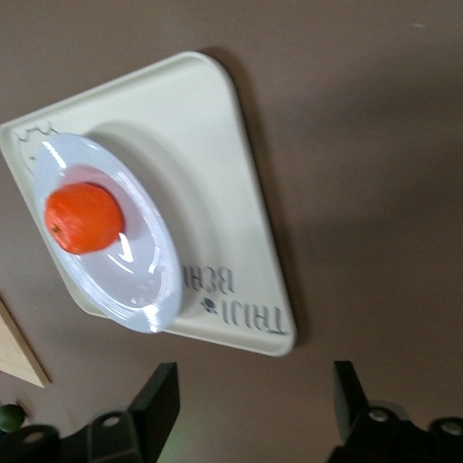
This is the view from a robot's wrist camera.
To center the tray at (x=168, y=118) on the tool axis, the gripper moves 8.1 centimeters left and 14.0 centimeters up.
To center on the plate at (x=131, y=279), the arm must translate left.
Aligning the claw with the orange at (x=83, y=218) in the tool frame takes 17.8 centimeters left and 5.4 centimeters up.
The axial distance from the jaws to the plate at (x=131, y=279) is 28.6 centimeters.
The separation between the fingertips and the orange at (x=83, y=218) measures 28.1 centimeters.
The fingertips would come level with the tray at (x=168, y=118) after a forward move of 16.7 centimeters.
